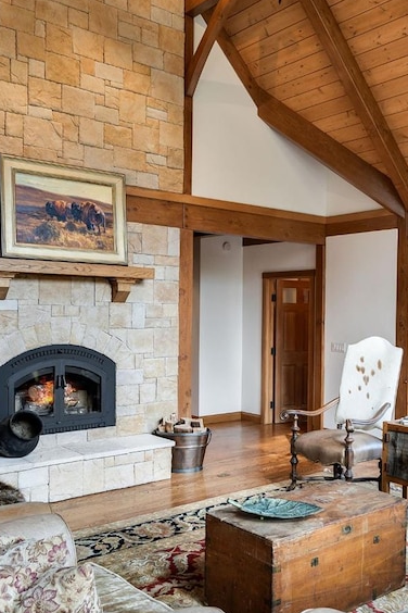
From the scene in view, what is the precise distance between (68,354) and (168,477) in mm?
1373

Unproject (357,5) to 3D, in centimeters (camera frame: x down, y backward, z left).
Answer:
(-251, -515, -129)

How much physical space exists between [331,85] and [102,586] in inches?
202

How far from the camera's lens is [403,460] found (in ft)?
14.7

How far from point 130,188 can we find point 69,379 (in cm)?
179

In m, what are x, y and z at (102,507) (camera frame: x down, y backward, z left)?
(1.49, -4.73, 0.75)

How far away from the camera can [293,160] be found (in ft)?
23.3

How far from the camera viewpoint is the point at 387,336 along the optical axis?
6.75 meters

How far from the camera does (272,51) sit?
244 inches

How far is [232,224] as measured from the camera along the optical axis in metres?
6.51

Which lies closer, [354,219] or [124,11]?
[124,11]

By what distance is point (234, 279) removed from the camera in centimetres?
863

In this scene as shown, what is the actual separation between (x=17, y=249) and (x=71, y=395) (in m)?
1.40

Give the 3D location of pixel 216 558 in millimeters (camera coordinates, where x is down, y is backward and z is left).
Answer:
(1189, -2967, -62)

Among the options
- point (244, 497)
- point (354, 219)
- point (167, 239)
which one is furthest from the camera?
point (354, 219)

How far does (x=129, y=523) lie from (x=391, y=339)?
3687 millimetres

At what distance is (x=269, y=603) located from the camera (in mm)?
2658

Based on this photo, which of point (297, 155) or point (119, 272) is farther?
point (297, 155)

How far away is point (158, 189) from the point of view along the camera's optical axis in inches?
233

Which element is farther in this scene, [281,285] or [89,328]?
[281,285]

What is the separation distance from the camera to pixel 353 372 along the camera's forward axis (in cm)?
551

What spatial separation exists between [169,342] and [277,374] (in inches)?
105

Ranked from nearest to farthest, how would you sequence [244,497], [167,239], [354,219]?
[244,497], [167,239], [354,219]
